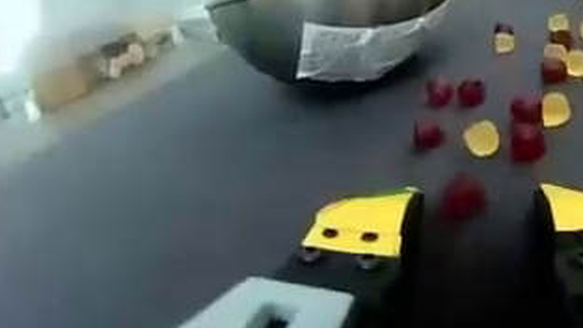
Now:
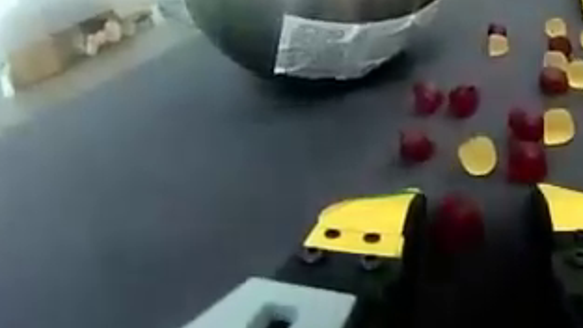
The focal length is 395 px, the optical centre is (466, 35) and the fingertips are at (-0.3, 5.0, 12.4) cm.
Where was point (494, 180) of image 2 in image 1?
[498, 160]
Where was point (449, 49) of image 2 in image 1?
[459, 51]
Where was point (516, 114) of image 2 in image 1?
[517, 101]
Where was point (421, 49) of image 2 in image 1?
[432, 52]
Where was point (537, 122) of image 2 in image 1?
[535, 106]
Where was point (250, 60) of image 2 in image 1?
[273, 69]
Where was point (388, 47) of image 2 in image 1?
[400, 49]
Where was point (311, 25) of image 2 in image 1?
[330, 31]
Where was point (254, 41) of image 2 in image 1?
[276, 51]
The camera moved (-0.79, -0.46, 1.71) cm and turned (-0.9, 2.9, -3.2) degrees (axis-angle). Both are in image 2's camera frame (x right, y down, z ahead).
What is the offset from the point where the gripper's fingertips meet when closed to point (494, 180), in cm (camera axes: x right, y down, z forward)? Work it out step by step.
In image 1: (498, 160)
Lens distortion: small
Without the rotation = (498, 160) rotated by (0.9, -2.9, 3.2) degrees = (471, 154)
Disparity in y = 154 - 180 = -26 px
Pixels from centre = 154 - 35 = 119 px
Depth = (focal length * move down - pixels from centre * move ahead) / disparity = (395 * (-0.46) - 119 * 1.71) / (-26) = (-181.7 - 203.49) / (-26) = -385.19 / (-26) = 14.8 cm
Right of the camera: about 1.1 cm
Down from the camera: about 5.7 cm
Offset = (right, down, depth) - fingertips = (1.1, 5.7, 14.8) - (-0.3, 5.0, 12.4) = (1.4, 0.7, 2.4) cm
Between the fingers? no
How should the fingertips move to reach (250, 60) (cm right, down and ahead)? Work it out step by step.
In image 1: (273, 69)
Lens distortion: too large to triangulate
Estimated depth: about 20.7 cm
Right of the camera: about -12.7 cm
Down from the camera: about 1.5 cm
Offset = (right, down, depth) - fingertips = (-12.7, 1.5, 20.7) - (-0.3, 5.0, 12.4) = (-12.4, -3.5, 8.3) cm
Between the fingers? no
